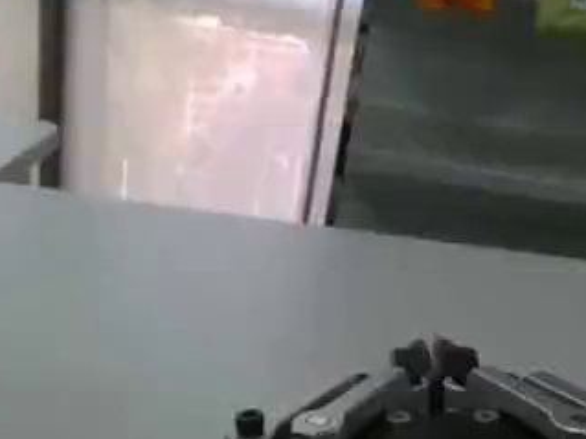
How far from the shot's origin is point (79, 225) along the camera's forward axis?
1.701 ft

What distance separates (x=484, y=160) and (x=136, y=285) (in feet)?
2.94

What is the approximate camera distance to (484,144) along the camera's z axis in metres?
1.30

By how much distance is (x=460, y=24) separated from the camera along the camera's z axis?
4.529 feet

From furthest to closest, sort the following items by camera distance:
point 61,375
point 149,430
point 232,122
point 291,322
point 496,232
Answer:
point 232,122
point 496,232
point 291,322
point 61,375
point 149,430

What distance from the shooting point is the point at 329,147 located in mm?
1570

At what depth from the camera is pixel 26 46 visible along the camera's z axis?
1.68 m

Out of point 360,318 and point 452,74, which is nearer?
point 360,318

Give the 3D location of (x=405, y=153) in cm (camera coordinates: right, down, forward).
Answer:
(21.5, -12.6, 113.0)

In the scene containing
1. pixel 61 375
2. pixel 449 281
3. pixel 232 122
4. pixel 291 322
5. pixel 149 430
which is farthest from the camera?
pixel 232 122

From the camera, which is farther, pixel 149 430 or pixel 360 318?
pixel 360 318

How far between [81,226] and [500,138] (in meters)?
1.09

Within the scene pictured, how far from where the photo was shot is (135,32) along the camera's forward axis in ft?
5.38

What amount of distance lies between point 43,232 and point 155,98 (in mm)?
1250

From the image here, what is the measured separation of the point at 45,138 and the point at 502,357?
54.6cm

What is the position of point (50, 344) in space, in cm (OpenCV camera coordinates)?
(-13.4, 7.0, 37.0)

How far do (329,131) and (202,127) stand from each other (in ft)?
1.19

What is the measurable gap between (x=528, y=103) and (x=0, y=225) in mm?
1276

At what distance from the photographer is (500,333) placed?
44.0cm

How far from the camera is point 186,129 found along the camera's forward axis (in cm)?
171.5

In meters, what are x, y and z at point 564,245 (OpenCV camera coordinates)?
(0.736, 0.070, 1.549)

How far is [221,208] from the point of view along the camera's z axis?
1.78m

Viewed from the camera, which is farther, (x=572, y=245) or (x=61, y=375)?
(x=572, y=245)
